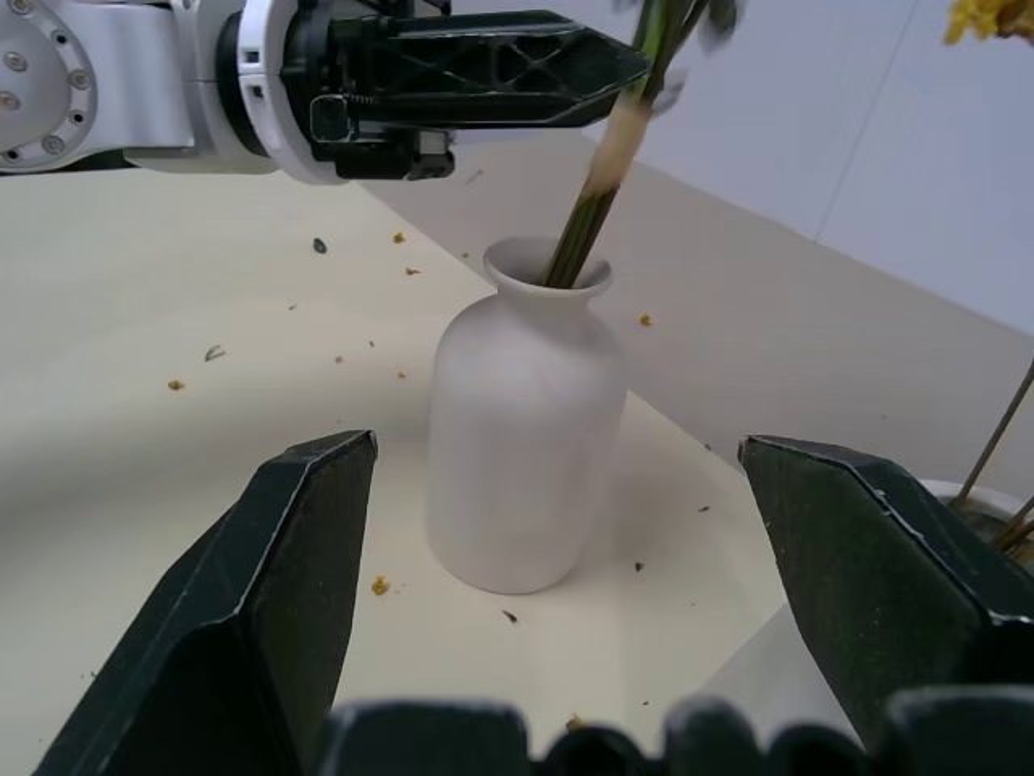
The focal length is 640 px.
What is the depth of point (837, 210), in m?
0.642
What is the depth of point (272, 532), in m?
0.066
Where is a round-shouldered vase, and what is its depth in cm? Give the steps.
Position in the image: (525, 453)
Edge pixels: (429, 409), (620, 421)
Apparent size = sqrt((620 - 429)^2 + (421 - 409)^2) = 191 px
True size: about 7.5 cm
Distance = focal length * true size / apparent size = 640 * 7.5 / 191 = 25.1 cm
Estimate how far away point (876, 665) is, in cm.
7.0
